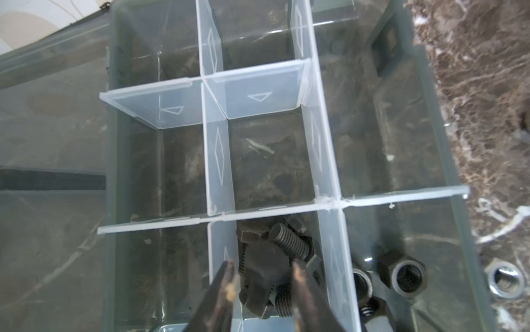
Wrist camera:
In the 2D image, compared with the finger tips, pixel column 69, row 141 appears higher.
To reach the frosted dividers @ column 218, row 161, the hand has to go left.
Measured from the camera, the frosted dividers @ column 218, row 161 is 5 inches away.
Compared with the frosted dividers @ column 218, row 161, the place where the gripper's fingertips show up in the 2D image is lower.
